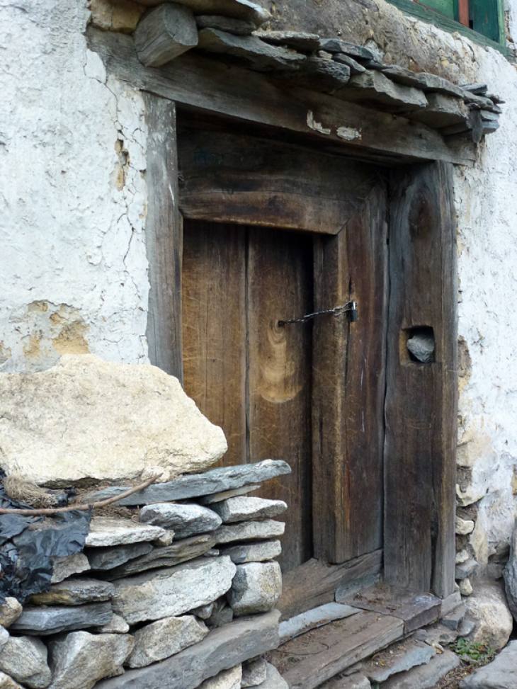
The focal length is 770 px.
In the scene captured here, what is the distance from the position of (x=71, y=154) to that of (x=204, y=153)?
66 cm

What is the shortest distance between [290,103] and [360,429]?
4.55 ft

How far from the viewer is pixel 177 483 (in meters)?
1.77

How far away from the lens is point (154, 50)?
2.06 m

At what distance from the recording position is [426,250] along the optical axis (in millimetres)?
3225

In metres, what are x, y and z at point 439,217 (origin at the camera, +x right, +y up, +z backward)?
(0.74, 0.52, -3.18)

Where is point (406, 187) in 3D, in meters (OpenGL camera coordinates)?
(0.62, 0.66, -3.26)

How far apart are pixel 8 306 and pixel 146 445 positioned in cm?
48

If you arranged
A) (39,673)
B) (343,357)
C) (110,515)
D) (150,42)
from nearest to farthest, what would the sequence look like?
(39,673) < (110,515) < (150,42) < (343,357)

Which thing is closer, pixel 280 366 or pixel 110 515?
pixel 110 515

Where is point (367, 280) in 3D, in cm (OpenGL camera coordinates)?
(46, 27, -323)

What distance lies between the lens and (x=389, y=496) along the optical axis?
3361 millimetres

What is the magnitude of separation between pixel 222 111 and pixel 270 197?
51 centimetres

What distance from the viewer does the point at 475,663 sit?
10.3ft

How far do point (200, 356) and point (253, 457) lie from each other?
48 cm

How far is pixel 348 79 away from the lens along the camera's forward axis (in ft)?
8.07

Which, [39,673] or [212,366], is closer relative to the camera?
[39,673]

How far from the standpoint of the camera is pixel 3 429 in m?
1.75

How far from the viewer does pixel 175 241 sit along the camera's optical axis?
87.3 inches

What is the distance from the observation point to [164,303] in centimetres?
217

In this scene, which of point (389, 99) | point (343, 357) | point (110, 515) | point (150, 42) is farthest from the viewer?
point (343, 357)

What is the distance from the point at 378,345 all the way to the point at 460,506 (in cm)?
81

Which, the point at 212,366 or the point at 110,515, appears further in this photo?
the point at 212,366
